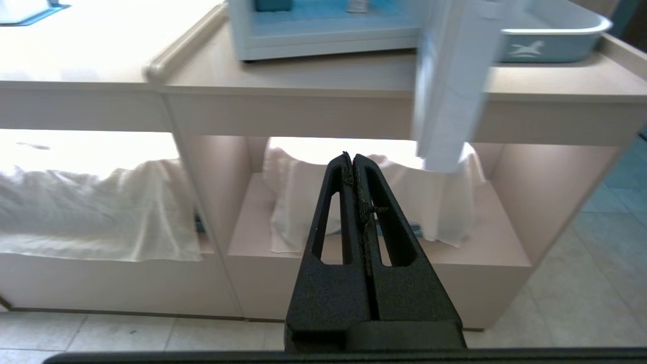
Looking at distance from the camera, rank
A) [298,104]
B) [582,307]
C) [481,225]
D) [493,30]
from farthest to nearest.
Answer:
[582,307]
[481,225]
[298,104]
[493,30]

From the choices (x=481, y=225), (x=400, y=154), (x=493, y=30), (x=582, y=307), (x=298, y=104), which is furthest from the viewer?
(x=582, y=307)

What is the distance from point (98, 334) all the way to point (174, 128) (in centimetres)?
94.7

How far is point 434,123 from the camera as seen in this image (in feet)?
1.037

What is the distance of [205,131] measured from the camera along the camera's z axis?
0.616 metres

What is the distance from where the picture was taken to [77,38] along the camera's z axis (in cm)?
71.8

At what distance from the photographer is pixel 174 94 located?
565 millimetres

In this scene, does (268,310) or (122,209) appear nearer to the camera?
(122,209)

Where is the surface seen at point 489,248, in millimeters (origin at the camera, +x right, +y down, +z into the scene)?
(454, 181, 906)

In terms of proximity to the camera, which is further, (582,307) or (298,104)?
(582,307)

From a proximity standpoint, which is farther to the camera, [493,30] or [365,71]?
[365,71]

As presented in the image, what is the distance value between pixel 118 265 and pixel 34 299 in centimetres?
46.1

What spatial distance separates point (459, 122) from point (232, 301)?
3.158ft

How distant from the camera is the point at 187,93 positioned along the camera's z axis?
558 mm

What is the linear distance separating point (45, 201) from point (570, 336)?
170.9cm

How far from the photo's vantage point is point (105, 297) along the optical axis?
3.576 ft

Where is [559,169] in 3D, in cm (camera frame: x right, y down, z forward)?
(54.7, -3.2, 76.3)

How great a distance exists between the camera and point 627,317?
1.184m

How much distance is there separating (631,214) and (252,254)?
67.70 inches

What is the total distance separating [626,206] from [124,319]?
86.47 inches

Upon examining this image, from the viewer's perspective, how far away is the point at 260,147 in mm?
1064

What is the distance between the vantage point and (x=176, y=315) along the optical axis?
116.5 centimetres

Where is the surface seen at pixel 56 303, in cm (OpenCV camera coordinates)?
(-92.6, 41.6, 113.6)
